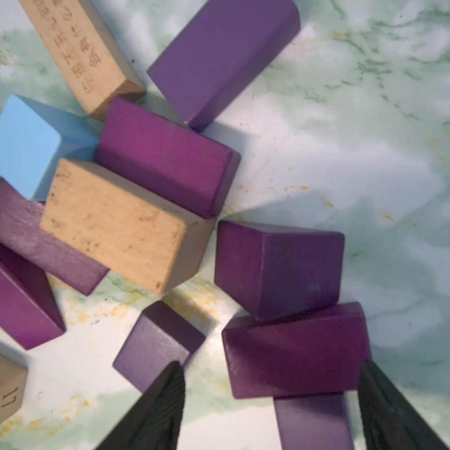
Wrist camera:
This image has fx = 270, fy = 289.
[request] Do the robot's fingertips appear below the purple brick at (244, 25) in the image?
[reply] yes
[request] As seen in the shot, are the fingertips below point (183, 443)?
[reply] no
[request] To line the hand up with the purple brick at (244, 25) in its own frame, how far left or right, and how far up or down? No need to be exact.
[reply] left 1 cm; up 10 cm
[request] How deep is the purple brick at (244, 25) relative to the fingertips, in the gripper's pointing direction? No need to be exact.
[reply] 7 cm
